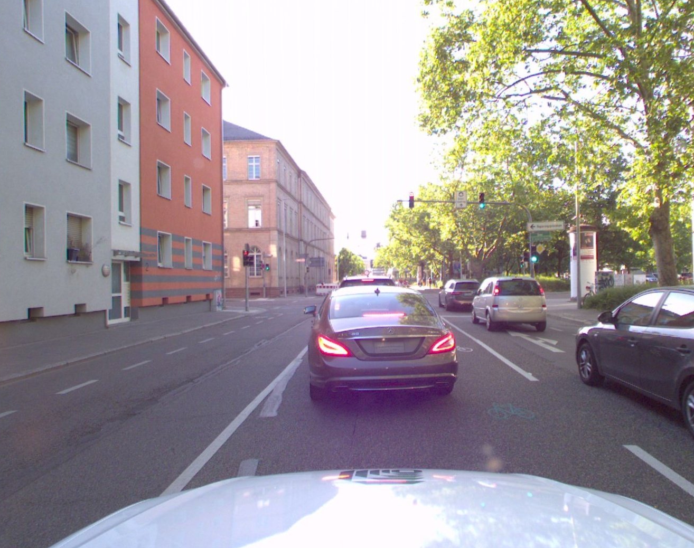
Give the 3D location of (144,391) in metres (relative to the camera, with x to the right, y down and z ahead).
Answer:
(-2.95, 1.70, 7.68)

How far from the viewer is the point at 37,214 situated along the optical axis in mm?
13469

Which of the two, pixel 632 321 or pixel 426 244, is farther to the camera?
pixel 426 244

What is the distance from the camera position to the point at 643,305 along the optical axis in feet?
19.3

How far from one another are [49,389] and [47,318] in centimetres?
666

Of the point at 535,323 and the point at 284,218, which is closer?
the point at 535,323

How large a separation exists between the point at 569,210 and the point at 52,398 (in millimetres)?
54447

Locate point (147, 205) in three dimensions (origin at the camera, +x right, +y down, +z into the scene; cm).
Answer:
(-728, -251, 1928)

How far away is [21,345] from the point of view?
41.9 feet

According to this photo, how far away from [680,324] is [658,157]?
11.3 metres

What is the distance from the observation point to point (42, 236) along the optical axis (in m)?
13.5

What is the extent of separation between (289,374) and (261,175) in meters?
38.8

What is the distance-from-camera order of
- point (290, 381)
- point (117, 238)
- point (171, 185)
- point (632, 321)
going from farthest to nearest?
point (171, 185)
point (117, 238)
point (290, 381)
point (632, 321)

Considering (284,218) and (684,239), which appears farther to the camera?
(684,239)

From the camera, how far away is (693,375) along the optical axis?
15.1 ft

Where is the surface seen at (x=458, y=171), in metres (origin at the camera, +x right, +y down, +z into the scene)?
(11.66, -10.48, 52.51)

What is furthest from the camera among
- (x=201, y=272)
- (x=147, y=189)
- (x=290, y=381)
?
(x=201, y=272)

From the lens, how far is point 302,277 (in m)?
57.4

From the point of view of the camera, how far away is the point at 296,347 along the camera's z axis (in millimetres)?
11881

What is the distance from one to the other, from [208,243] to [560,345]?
61.9ft

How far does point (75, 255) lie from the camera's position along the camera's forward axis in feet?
48.2

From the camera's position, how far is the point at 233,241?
45.3m

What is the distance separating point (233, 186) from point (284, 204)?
5643 millimetres
